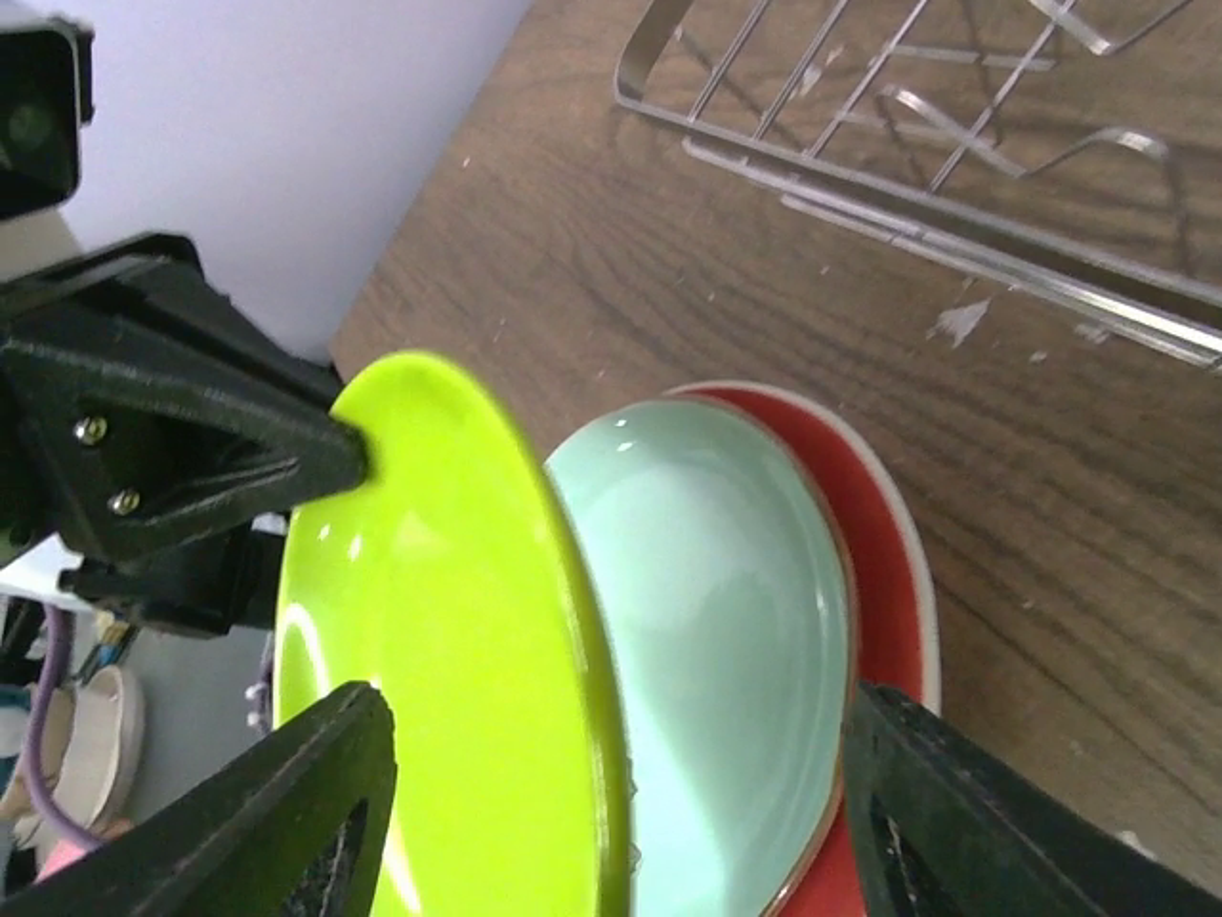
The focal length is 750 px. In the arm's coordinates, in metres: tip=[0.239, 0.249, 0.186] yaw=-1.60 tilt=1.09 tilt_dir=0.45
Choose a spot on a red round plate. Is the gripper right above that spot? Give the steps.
Red round plate: pixel (898, 610)
Going straight down, the gripper lands at: (619, 727)
Error right in the image ≈ -0.007 m (measured parallel to the ground, though from here the point appears right of the landing spot)
Error up in the image ≈ 0.042 m
Image right, in the arm's axes = (cos(yaw), sin(yaw)) = (cos(-1.60), sin(-1.60)) = (-0.029, -1.000)
Image up, in the arm's axes = (-sin(yaw), cos(yaw)) = (1.000, -0.029)
Move = error right × image right + error up × image up = -0.007 × (-0.029, -1.000) + 0.042 × (1.000, -0.029) = (0.042, 0.006) m
New position = tip + move = (0.239, 0.249) + (0.042, 0.006) = (0.281, 0.255) m
Length of the move = √(0.042² + 0.006²) = 0.042 m
Lined up (within 0.02 m)? 0.042 ≥ 0.02, so no
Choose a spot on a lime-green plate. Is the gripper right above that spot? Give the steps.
Lime-green plate: pixel (434, 583)
Going straight down, the gripper lands at: (619, 727)
Error right in the image ≈ -0.075 m
Error up in the image ≈ 0.039 m
Image right, in the arm's axes = (cos(yaw), sin(yaw)) = (cos(-1.60), sin(-1.60)) = (-0.029, -1.000)
Image up, in the arm's axes = (-sin(yaw), cos(yaw)) = (1.000, -0.029)
Move = error right × image right + error up × image up = -0.075 × (-0.029, -1.000) + 0.039 × (1.000, -0.029) = (0.041, 0.074) m
New position = tip + move = (0.239, 0.249) + (0.041, 0.074) = (0.280, 0.323) m
Length of the move = √(0.041² + 0.074²) = 0.085 m
Lined up (within 0.02 m)? 0.085 ≥ 0.02, so no
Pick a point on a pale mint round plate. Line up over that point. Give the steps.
Pale mint round plate: pixel (707, 539)
Going straight down, the gripper lands at: (619, 727)
Error right in the image ≈ -0.075 m (measured parallel to the ground, though from here the point appears right of the landing spot)
Error up in the image ≈ 0.082 m
Image right, in the arm's axes = (cos(yaw), sin(yaw)) = (cos(-1.60), sin(-1.60)) = (-0.029, -1.000)
Image up, in the arm's axes = (-sin(yaw), cos(yaw)) = (1.000, -0.029)
Move = error right × image right + error up × image up = -0.075 × (-0.029, -1.000) + 0.082 × (1.000, -0.029) = (0.084, 0.073) m
New position = tip + move = (0.239, 0.249) + (0.084, 0.073) = (0.323, 0.322) m
Length of the move = √(0.084² + 0.073²) = 0.111 m
Lined up already (within 0.02 m)? 0.111 ≥ 0.02, so no
